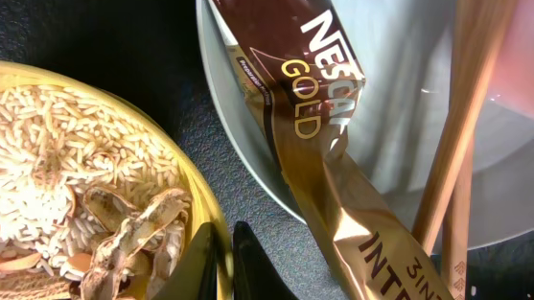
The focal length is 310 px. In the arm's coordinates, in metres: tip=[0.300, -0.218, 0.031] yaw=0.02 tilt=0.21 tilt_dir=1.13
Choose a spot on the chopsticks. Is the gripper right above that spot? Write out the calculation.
Chopsticks: at (457, 148)
Spot straight below the gripper: (216, 181)
Gap right in the picture: about 0.080 m
Gap up in the picture: about 0.024 m
Picture right, in the arm's axes = (cos(yaw), sin(yaw)) = (cos(0.02), sin(0.02)) = (1.000, 0.020)
Picture up, in the arm's axes = (-sin(yaw), cos(yaw)) = (-0.020, 1.000)
Move = gap right * picture right + gap up * picture up = 0.080 * (1.000, 0.020) + 0.024 * (-0.020, 1.000) = (0.080, 0.026) m
Goal = tip + move = (0.300, -0.218) + (0.080, 0.026) = (0.380, -0.192) m
Length of the move = sqrt(0.080^2 + 0.026^2) = 0.084 m
Lined up (within 0.02 m)? 0.084 >= 0.02, so no
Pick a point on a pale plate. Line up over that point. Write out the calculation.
Pale plate: at (400, 137)
Spot straight below the gripper: (216, 181)
Gap right in the picture: about 0.077 m
Gap up in the picture: about 0.020 m
Picture right, in the arm's axes = (cos(yaw), sin(yaw)) = (cos(0.02), sin(0.02)) = (1.000, 0.020)
Picture up, in the arm's axes = (-sin(yaw), cos(yaw)) = (-0.020, 1.000)
Move = gap right * picture right + gap up * picture up = 0.077 * (1.000, 0.020) + 0.020 * (-0.020, 1.000) = (0.077, 0.022) m
Goal = tip + move = (0.300, -0.218) + (0.077, 0.022) = (0.377, -0.196) m
Length of the move = sqrt(0.077^2 + 0.022^2) = 0.080 m
Lined up to begin with (within 0.02 m)? 0.080 >= 0.02, so no
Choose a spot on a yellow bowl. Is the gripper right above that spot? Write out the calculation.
Yellow bowl: at (172, 160)
Spot straight below the gripper: (216, 181)
Gap right in the picture: about -0.017 m
Gap up in the picture: about 0.016 m
Picture right, in the arm's axes = (cos(yaw), sin(yaw)) = (cos(0.02), sin(0.02)) = (1.000, 0.020)
Picture up, in the arm's axes = (-sin(yaw), cos(yaw)) = (-0.020, 1.000)
Move = gap right * picture right + gap up * picture up = -0.017 * (1.000, 0.020) + 0.016 * (-0.020, 1.000) = (-0.017, 0.016) m
Goal = tip + move = (0.300, -0.218) + (-0.017, 0.016) = (0.283, -0.202) m
Length of the move = sqrt((-0.017)^2 + 0.016^2) = 0.023 m
Lined up (within 0.02 m)? 0.023 >= 0.02, so no
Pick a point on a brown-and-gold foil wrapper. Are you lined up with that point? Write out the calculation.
Brown-and-gold foil wrapper: at (304, 99)
Spot straight below the gripper: (216, 181)
Gap right in the picture: about 0.027 m
Gap up in the picture: about 0.040 m
Picture right, in the arm's axes = (cos(yaw), sin(yaw)) = (cos(0.02), sin(0.02)) = (1.000, 0.020)
Picture up, in the arm's axes = (-sin(yaw), cos(yaw)) = (-0.020, 1.000)
Move = gap right * picture right + gap up * picture up = 0.027 * (1.000, 0.020) + 0.040 * (-0.020, 1.000) = (0.026, 0.041) m
Goal = tip + move = (0.300, -0.218) + (0.026, 0.041) = (0.326, -0.177) m
Length of the move = sqrt(0.026^2 + 0.041^2) = 0.049 m
Lined up (within 0.02 m)? 0.049 >= 0.02, so no
